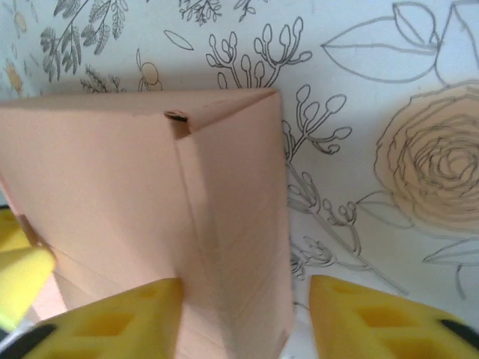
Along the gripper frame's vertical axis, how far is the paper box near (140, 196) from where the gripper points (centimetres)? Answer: In tool coordinates, the vertical delta from the gripper's pointing axis to the paper box near (140, 196) is 3 cm up.
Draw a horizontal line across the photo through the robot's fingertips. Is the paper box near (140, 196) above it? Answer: Yes.
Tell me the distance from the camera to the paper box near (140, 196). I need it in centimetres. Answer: Looking through the camera, the paper box near (140, 196) is about 8 cm away.
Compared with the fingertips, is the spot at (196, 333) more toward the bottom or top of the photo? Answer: The spot at (196, 333) is nearer the bottom of the photo than the fingertips.
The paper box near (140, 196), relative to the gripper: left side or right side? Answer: Aligning the TCP with the paper box near (140, 196) requires a shift to the left.
